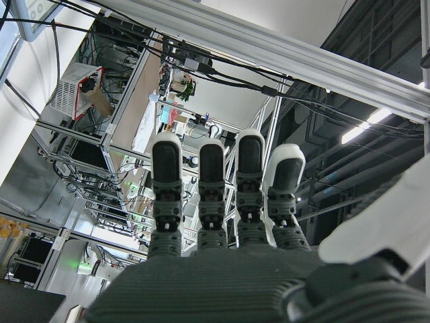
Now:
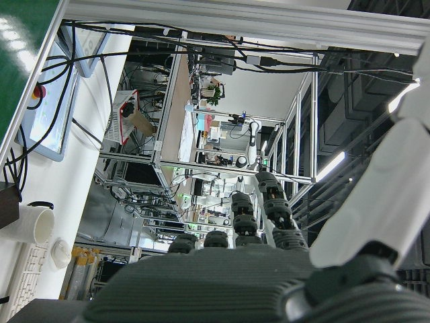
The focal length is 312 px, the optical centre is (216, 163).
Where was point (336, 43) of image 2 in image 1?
[272, 66]
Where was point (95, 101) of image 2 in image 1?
[40, 69]
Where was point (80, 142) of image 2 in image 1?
[13, 108]
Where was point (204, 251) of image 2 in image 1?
on the gripper
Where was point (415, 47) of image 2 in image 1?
[345, 87]
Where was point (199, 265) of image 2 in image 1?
on the gripper
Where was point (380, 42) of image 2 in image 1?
[314, 75]
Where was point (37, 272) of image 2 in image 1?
out of view
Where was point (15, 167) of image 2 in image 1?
out of view
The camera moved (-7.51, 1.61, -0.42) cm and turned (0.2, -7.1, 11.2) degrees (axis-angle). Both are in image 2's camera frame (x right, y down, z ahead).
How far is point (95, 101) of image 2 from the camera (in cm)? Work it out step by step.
Same point in image 1: (40, 69)
Lens distortion: small
Corrected for the turn = (40, 69) rotated by (-0.2, 7.1, -11.2) degrees = (74, 106)
Disparity in x = 74 − 95 = -21 px
Pixels from centre = 74 − 216 = -142 px
Depth = (focal length × move right − pixels from centre × move ahead) / disparity = (312 × (-7.51) − (-142) × (-0.42)) / (-21) = (-2343.12 − 59.64) / (-21) = -2402.76 / (-21) = 114.4 cm
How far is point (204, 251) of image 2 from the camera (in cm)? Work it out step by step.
Same point in image 1: it moves with the camera, so can't triangulate
Depth by eye ≈ 12.9 cm
